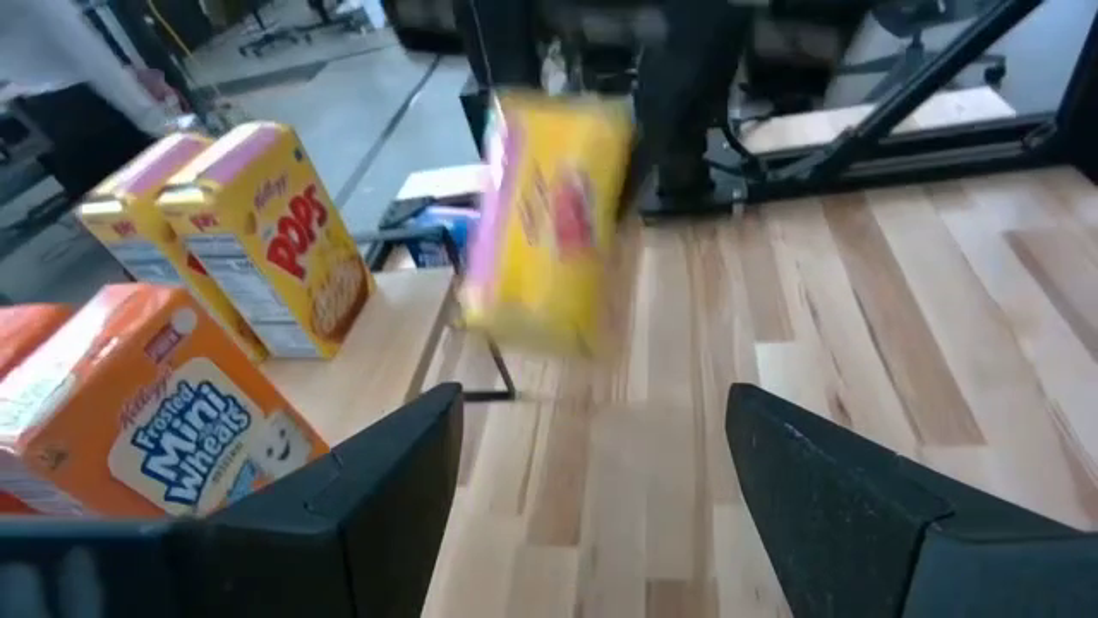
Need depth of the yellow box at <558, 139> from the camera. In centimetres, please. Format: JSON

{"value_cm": 16}

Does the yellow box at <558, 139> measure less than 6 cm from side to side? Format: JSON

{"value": true}

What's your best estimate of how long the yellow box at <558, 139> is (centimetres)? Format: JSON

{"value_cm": 7}

